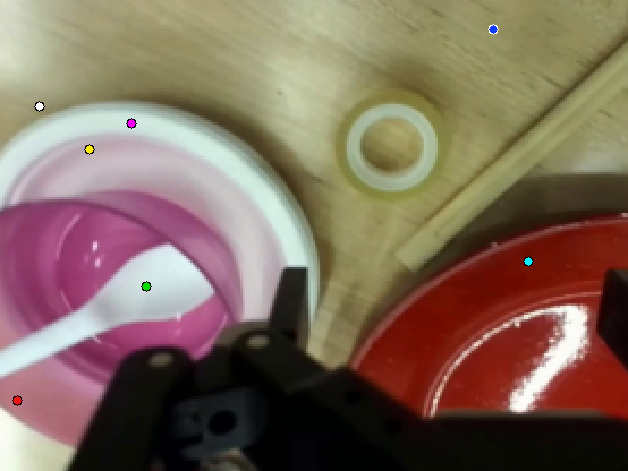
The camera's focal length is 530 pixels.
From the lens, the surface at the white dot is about 9.7 inches away.
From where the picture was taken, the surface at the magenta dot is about 8.5 inches away.
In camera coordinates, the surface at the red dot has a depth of 9.9 inches.
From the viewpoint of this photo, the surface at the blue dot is 7.9 inches away.
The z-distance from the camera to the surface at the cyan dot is 8.5 inches.
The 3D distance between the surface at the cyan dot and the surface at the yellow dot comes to 7.4 inches.
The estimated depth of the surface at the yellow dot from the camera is 9.0 inches.
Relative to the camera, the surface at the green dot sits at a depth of 9.4 inches.
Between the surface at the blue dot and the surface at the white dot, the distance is 7.8 inches.
